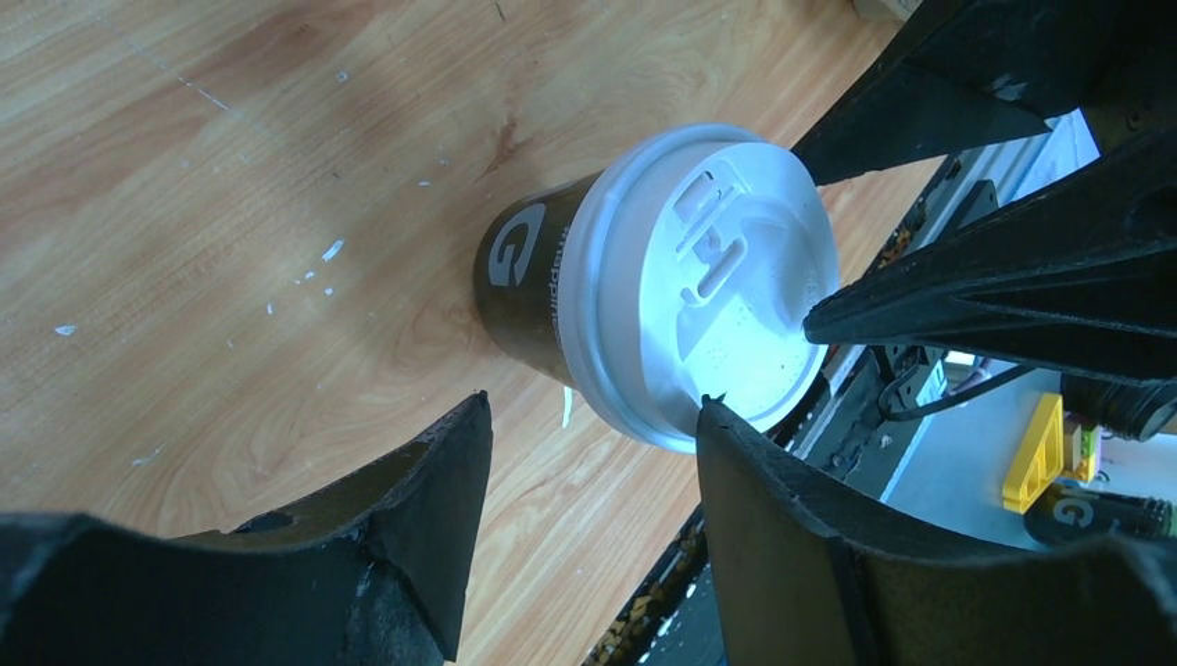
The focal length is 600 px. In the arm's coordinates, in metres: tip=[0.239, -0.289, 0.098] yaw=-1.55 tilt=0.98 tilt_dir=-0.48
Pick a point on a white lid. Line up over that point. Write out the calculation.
White lid: pixel (700, 253)
Where the gripper would land: (593, 408)
Error right in the picture ≈ 0.020 m
Error up in the picture ≈ 0.039 m
Picture right, in the arm's axes = (cos(yaw), sin(yaw)) = (cos(-1.55), sin(-1.55)) = (0.021, -1.000)
Picture up, in the arm's axes = (-sin(yaw), cos(yaw)) = (1.000, 0.021)
Move = error right × picture right + error up × picture up = 0.020 × (0.021, -1.000) + 0.039 × (1.000, 0.021) = (0.039, -0.019) m
Goal = tip + move = (0.239, -0.289) + (0.039, -0.019) = (0.278, -0.308) m
Length of the move = √(0.039² + (-0.019)²) = 0.043 m
Lined up already (within 0.02 m)? 0.043 ≥ 0.02, so no
